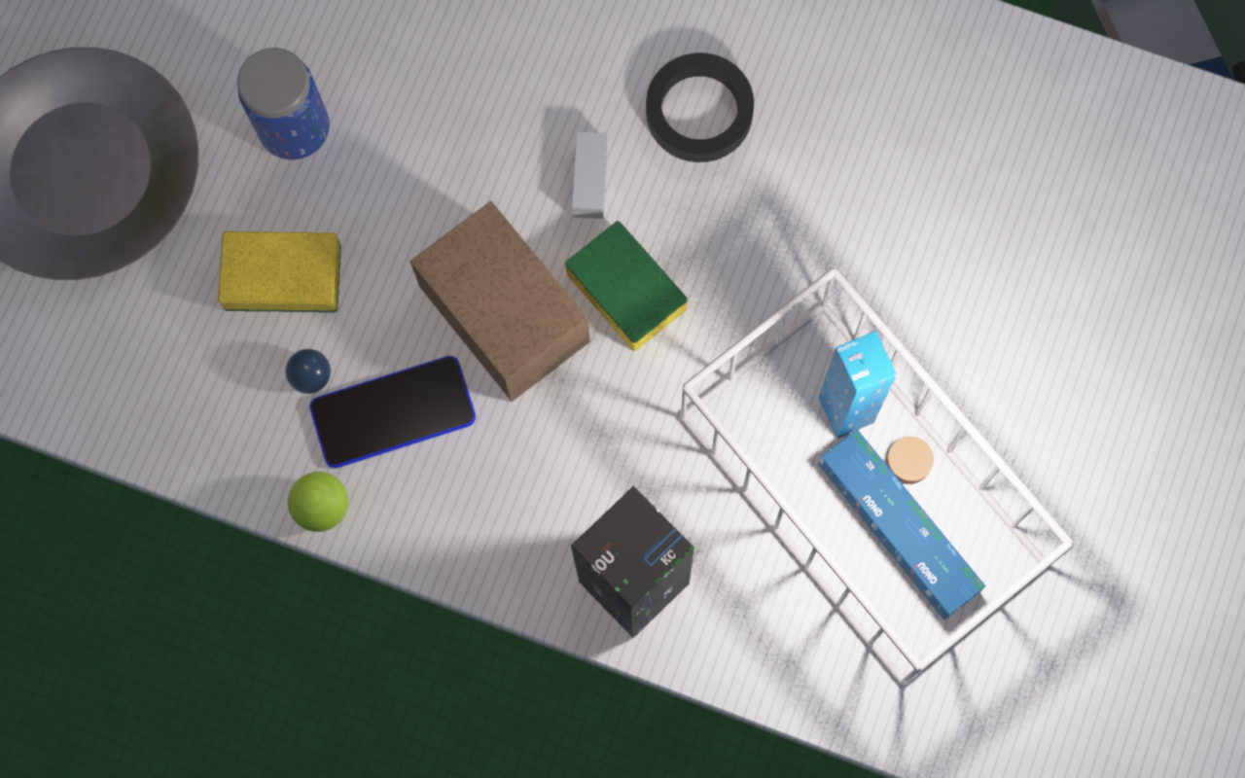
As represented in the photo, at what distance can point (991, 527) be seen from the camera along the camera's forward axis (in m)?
1.901

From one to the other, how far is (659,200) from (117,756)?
105.8 centimetres

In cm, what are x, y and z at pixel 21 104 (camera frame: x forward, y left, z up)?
(200.6, 59.8, 28.3)

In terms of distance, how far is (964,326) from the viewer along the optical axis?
6.394ft

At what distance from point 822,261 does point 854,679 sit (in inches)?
16.02

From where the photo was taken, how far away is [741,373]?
193.2 cm

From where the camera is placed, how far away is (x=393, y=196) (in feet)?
6.523

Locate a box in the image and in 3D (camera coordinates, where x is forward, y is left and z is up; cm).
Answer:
(857, 384), at (174.3, -20.3, 0.4)

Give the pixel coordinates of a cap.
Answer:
[910, 459]

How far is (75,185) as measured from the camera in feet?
6.533

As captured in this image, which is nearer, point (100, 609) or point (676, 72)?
point (676, 72)

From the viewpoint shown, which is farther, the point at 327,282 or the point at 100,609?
the point at 100,609

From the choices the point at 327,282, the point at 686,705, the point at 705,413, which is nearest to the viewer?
the point at 705,413

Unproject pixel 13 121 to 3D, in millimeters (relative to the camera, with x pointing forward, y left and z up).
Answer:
(2003, 606, 267)

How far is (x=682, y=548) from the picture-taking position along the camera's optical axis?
1686 millimetres

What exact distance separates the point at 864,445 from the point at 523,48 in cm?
53.2

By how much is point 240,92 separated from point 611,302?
400mm

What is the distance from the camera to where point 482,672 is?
8.265 ft

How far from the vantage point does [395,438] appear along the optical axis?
1.921m
